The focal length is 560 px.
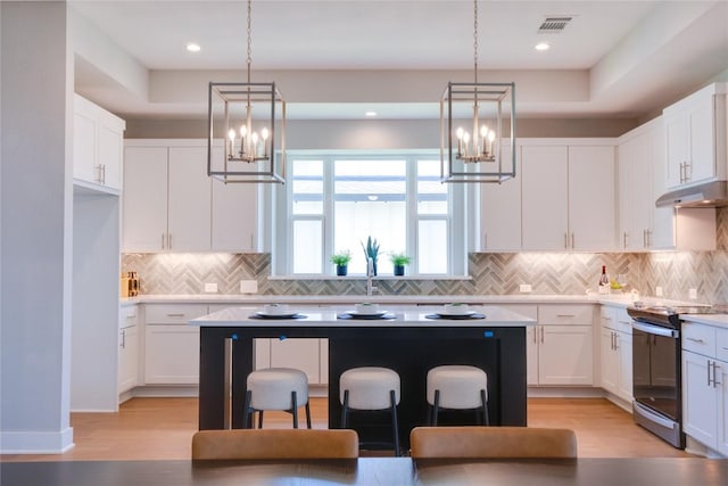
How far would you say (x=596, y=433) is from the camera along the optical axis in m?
4.31

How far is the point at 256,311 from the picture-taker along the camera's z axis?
3826mm

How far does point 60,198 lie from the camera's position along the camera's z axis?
12.5 ft

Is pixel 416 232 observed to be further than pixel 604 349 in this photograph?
Yes

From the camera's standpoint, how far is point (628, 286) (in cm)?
588

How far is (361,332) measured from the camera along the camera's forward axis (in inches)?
131

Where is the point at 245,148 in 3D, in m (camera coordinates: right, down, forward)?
(-0.71, -0.56, 3.36)

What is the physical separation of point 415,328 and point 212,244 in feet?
9.84

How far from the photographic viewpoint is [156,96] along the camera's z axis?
209 inches

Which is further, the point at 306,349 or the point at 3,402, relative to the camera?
the point at 306,349

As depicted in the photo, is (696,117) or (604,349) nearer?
(696,117)

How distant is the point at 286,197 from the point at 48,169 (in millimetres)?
2720

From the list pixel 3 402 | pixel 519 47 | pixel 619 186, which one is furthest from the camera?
pixel 619 186

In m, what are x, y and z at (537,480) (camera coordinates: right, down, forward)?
(0.38, 0.52, 1.24)

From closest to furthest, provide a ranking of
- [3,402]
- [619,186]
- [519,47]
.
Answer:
[3,402], [519,47], [619,186]

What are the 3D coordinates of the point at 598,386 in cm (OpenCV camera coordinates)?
(221, 135, 532)

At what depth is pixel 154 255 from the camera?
6.01 metres

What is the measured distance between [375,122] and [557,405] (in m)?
3.29

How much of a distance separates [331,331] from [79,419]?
2.73m

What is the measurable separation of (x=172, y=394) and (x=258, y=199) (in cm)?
209

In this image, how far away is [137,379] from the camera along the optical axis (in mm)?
5402

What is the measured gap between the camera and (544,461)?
1.37m

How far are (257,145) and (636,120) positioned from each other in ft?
14.4
